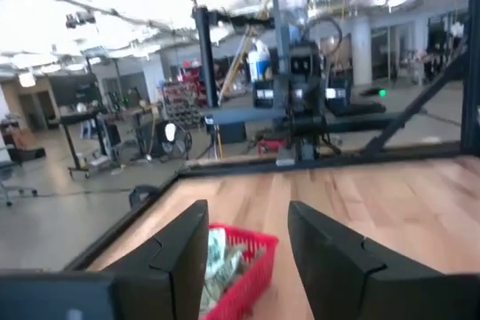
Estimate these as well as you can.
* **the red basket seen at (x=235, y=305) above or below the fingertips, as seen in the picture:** below
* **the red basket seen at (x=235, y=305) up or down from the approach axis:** down
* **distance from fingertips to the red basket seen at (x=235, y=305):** 190 mm
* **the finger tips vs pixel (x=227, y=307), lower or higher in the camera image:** higher
